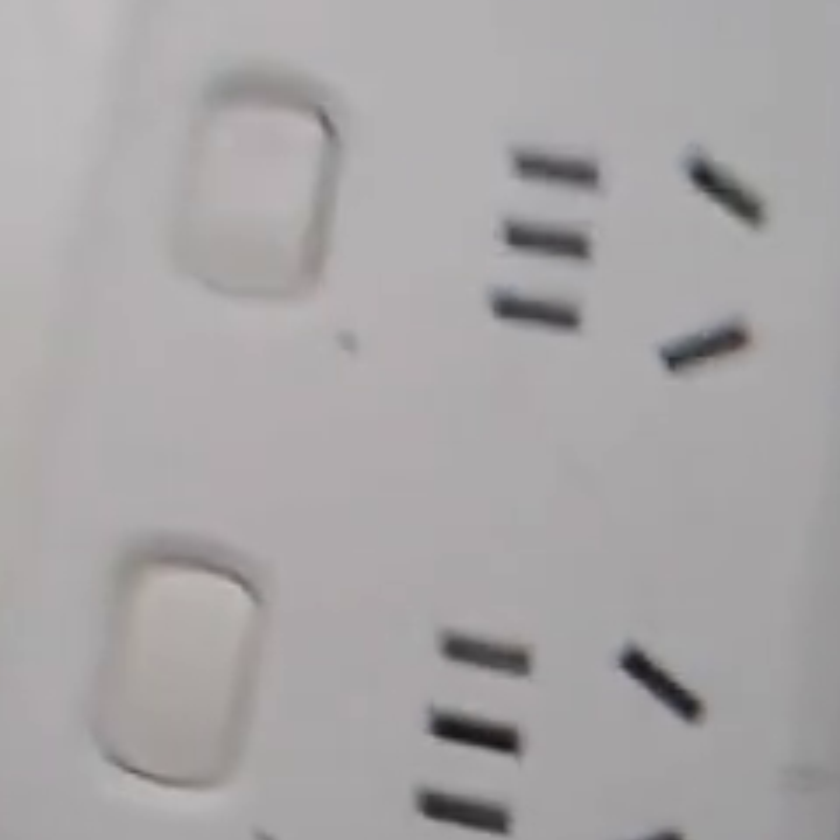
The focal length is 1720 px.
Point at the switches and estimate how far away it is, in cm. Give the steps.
Location: (176, 666)
Endpoints: (153, 778), (200, 566)
Apparent size = sqrt((200 - 153)^2 + (778 - 566)^2) = 217 px
True size ≈ 1.9 cm
Distance = focal length * true size / apparent size = 1720 * 1.9 / 217 = 15.1 cm
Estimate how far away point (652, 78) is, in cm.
15.7
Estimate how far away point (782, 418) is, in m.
0.15
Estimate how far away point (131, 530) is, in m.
0.15
